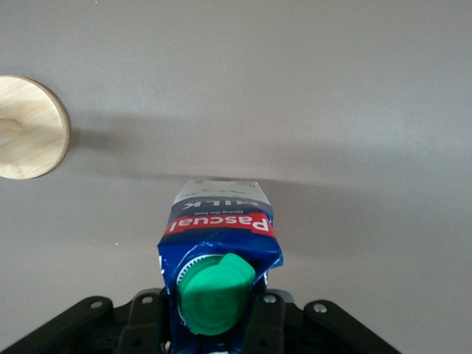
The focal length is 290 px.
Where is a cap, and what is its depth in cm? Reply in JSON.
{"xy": [213, 310], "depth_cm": 11.6}
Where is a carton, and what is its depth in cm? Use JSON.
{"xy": [217, 220], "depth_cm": 15.2}
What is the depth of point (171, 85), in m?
0.347
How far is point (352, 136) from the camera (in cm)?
36.2
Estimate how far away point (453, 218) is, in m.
0.381
